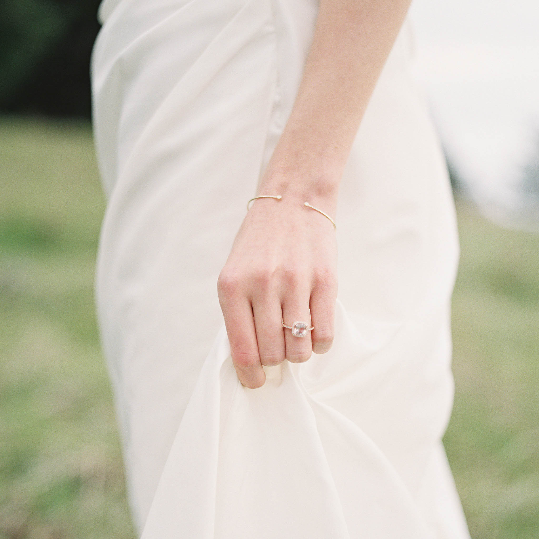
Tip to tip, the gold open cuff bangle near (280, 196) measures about 0.056 m.
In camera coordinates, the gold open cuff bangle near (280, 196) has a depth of 0.543 m.
